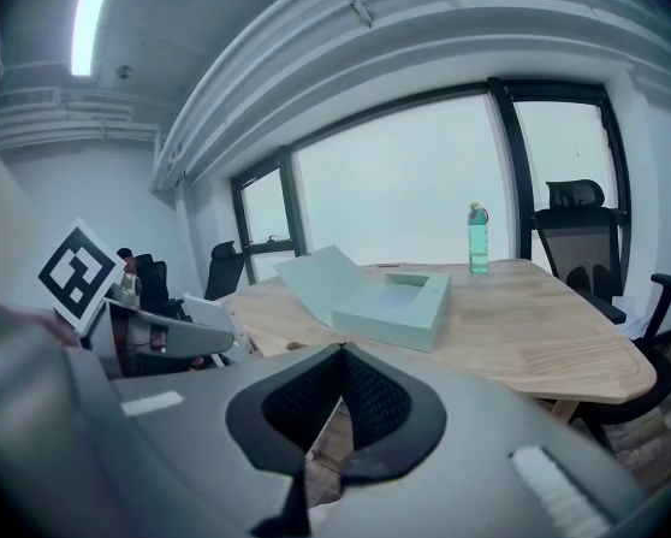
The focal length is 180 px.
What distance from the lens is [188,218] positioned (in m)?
1.951

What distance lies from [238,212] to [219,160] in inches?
24.29

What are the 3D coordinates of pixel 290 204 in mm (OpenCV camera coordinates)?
(-395, -559, 1487)

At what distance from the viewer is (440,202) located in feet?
3.226

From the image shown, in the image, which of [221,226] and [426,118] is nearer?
[426,118]

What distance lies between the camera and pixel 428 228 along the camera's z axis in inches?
42.11

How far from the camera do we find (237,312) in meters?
0.652

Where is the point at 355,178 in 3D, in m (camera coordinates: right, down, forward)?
(0.143, -0.660, 1.224)

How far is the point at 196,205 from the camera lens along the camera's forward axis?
6.500 ft

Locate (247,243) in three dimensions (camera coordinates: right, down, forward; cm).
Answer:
(-105.0, -28.7, 202.2)

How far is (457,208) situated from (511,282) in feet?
2.177

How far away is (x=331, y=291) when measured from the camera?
588mm

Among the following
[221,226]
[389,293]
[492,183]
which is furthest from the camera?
[221,226]

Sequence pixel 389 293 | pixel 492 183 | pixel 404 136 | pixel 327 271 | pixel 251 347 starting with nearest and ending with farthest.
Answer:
pixel 251 347 → pixel 389 293 → pixel 327 271 → pixel 492 183 → pixel 404 136

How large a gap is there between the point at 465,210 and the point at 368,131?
2.804 ft

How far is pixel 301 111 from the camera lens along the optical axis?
92.6 centimetres

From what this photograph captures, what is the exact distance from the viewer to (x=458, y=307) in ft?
1.373

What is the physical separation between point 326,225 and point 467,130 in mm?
1220

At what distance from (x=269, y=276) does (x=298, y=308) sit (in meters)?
1.477

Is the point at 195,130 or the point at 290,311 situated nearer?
the point at 290,311

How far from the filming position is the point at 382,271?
86.5cm

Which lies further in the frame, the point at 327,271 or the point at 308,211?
the point at 308,211

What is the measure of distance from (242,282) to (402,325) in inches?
83.59
